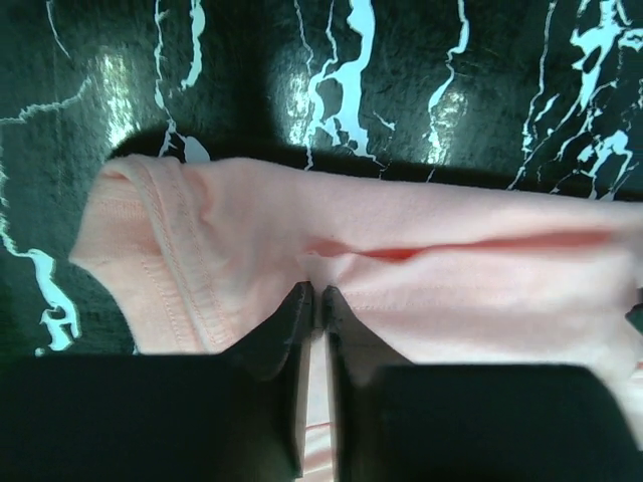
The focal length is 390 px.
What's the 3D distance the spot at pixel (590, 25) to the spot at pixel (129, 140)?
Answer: 173 mm.
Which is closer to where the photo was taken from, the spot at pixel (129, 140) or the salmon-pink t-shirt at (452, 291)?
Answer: The spot at pixel (129, 140).
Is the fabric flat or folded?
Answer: The fabric is folded over, with some creases.
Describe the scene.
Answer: A piece of light pink fabric with stitched edges lies on a glossy black surface with white, marble-like veins. The dark fingers of a gripper reach in from the bottom, with their tips at the fabric.
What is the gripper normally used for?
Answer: Grasping and moving objects
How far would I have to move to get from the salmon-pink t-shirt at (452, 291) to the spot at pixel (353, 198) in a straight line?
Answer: 69 mm.
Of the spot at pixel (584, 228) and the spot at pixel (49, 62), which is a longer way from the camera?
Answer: The spot at pixel (584, 228).
